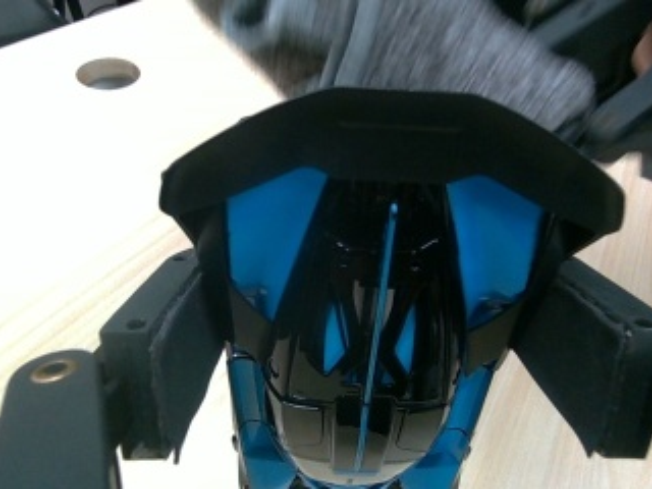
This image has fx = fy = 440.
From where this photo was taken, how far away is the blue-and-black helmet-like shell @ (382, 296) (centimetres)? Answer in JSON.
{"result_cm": 7.7}
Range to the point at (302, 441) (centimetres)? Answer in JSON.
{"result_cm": 9.0}
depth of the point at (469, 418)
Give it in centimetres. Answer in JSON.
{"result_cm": 9.2}
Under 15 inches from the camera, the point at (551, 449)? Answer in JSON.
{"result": true}
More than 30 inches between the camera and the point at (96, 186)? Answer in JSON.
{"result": false}
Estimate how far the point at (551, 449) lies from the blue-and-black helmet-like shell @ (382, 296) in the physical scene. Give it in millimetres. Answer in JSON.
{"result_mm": 210}
